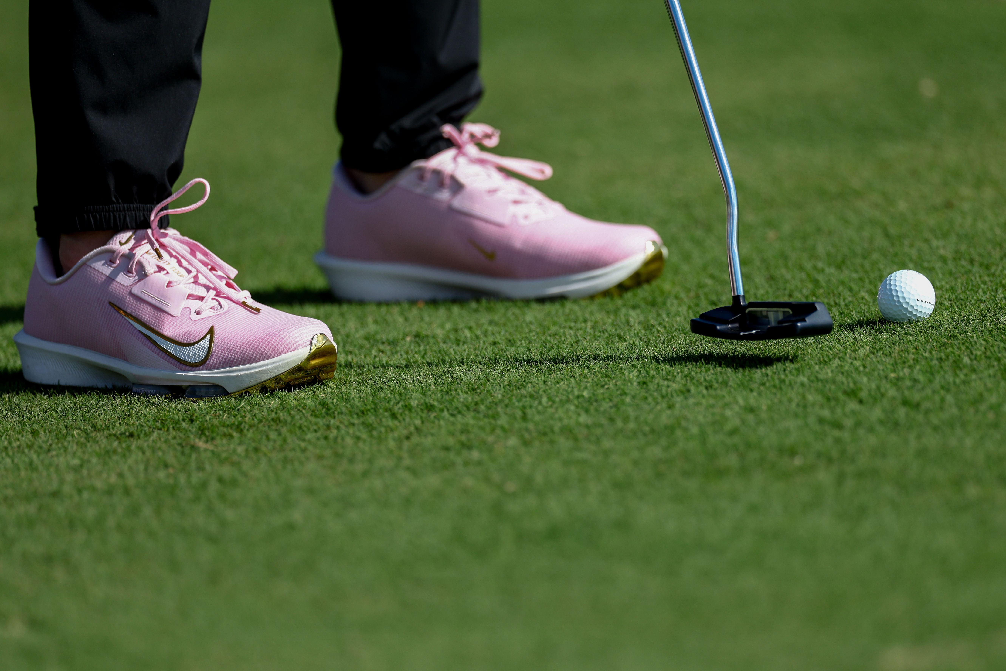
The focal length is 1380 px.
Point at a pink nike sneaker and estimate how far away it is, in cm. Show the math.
Pixel: (475, 232)
Edges: (327, 223), (665, 248)
Apparent span = √((665 - 327)² + (248 - 223)²) = 339 px
Physical span ≈ 29.0 cm
Distance from the camera = focal length · physical span / apparent span = 1380 · 29.0 / 339 = 118.1 cm
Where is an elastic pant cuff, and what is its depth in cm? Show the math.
Pixel: (93, 218)
Edges: (35, 221), (166, 215)
Apparent span = √((166 - 35)² + (221 - 215)²) = 131 px
Physical span ≈ 9.0 cm
Distance from the camera = focal length · physical span / apparent span = 1380 · 9.0 / 131 = 94.8 cm
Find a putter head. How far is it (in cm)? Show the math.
Pixel: (764, 320)
Edges: (691, 323), (830, 318)
Apparent span = √((830 - 691)² + (323 - 318)²) = 139 px
Physical span ≈ 9.1 cm
Distance from the camera = focal length · physical span / apparent span = 1380 · 9.1 / 139 = 90.3 cm
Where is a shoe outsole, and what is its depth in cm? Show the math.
Pixel: (481, 286)
Edges: (330, 283), (662, 271)
Apparent span = √((662 - 330)² + (283 - 271)²) = 332 px
Physical span ≈ 28.8 cm
Distance from the camera = focal length · physical span / apparent span = 1380 · 28.8 / 332 = 119.7 cm
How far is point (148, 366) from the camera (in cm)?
95.0
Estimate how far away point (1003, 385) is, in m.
0.826
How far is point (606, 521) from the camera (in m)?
0.725
